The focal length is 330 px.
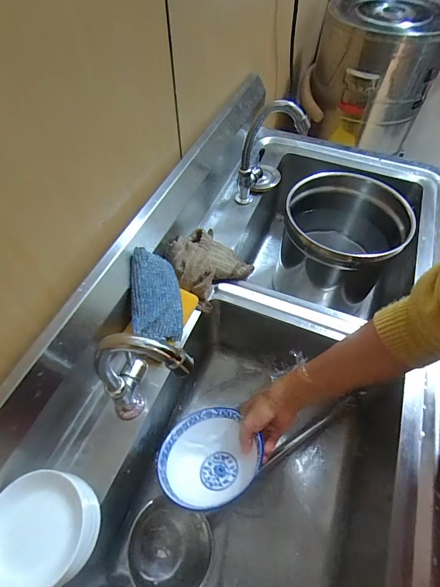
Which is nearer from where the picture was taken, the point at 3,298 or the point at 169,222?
the point at 3,298

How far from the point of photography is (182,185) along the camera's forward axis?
1.767ft

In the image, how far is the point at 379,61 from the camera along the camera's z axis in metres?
0.927

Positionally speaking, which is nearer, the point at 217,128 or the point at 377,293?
the point at 217,128

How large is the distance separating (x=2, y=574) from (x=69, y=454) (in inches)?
4.68

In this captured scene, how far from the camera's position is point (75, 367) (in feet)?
1.378

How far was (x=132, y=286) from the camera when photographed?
1.439ft

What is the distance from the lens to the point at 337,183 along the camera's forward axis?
0.703 metres

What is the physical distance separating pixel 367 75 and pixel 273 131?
403 mm

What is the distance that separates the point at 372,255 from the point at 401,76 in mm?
762

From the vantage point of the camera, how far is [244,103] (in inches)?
27.40

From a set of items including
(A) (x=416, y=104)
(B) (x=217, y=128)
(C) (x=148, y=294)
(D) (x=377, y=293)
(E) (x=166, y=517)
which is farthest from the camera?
(A) (x=416, y=104)

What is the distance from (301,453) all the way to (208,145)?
567mm

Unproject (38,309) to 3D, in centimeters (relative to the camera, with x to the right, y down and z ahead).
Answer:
(-20.5, 1.8, 36.9)

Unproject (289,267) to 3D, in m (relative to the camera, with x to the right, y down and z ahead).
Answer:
(0.166, -0.062, 0.790)

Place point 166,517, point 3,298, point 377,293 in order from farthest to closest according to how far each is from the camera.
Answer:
1. point 377,293
2. point 166,517
3. point 3,298

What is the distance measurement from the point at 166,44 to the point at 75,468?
543 mm

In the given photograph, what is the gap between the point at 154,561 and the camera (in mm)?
489

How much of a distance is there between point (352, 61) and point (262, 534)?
146.7cm

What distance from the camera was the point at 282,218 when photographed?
0.923 meters

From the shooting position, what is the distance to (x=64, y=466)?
382 mm

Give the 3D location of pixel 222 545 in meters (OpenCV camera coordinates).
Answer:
(0.003, 0.377, 0.485)

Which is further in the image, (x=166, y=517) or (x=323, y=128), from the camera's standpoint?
(x=323, y=128)
